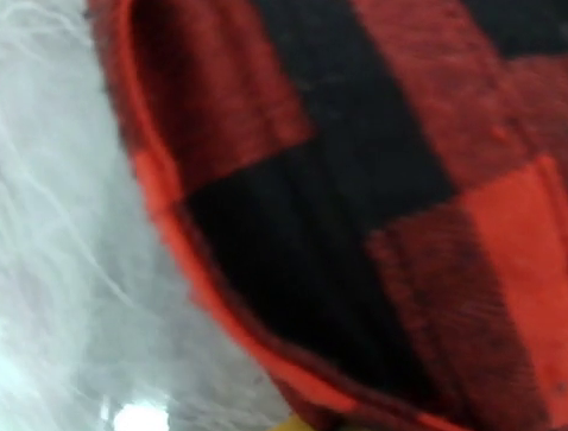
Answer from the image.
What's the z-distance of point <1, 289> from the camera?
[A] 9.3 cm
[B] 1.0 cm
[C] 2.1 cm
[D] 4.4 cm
A
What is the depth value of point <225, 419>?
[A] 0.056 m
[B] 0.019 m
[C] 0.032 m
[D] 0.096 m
D
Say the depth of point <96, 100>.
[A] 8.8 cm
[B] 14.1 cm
A
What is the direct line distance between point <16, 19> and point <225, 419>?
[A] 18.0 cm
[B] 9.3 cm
B
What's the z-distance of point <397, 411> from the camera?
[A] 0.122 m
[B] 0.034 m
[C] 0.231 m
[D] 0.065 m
D
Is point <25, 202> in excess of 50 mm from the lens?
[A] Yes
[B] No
A
